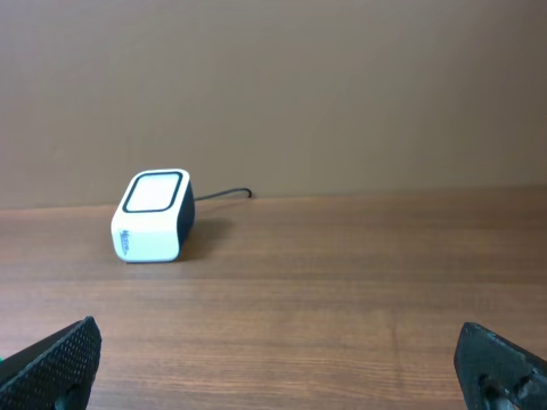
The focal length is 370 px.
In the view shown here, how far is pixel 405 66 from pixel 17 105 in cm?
62.9

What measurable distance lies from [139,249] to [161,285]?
2.61 inches

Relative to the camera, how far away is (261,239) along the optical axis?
514 mm

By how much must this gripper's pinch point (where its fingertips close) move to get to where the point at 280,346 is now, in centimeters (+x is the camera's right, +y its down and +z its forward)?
(0.6, 9.4, 24.0)

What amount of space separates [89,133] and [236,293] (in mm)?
413

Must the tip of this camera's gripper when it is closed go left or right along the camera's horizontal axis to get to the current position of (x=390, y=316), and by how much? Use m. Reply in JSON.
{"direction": "right", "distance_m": 0.112}

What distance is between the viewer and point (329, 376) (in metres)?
0.301

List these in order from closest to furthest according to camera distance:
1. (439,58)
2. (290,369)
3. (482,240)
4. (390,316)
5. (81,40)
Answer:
(290,369)
(390,316)
(482,240)
(439,58)
(81,40)

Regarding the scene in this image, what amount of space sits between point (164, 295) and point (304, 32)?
402 millimetres

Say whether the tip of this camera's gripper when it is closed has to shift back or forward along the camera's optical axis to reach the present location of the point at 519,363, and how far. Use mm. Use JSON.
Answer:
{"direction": "back", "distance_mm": 24}

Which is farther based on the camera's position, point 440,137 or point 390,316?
point 440,137

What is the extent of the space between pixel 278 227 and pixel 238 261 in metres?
0.097

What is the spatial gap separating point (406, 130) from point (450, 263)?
23.7cm

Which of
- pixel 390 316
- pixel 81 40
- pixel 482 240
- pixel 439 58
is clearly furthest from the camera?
pixel 81 40

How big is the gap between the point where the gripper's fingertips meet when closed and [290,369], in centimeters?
24.1

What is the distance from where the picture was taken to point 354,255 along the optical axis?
0.456 metres

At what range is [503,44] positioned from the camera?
50.5 centimetres

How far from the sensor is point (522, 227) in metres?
0.476

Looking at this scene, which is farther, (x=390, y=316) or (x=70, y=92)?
(x=70, y=92)

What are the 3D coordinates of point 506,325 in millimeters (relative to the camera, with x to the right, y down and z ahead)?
(212, 109, 331)

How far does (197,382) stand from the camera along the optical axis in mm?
309

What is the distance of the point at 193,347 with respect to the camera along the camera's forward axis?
345mm

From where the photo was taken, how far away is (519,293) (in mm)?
367

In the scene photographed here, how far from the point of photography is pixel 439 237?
0.476 meters

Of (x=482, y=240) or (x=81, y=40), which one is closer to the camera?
(x=482, y=240)

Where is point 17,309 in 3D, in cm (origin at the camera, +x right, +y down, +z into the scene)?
(-29.4, 12.0, 42.6)

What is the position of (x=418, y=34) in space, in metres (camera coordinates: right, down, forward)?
(0.204, -0.239, 0.512)
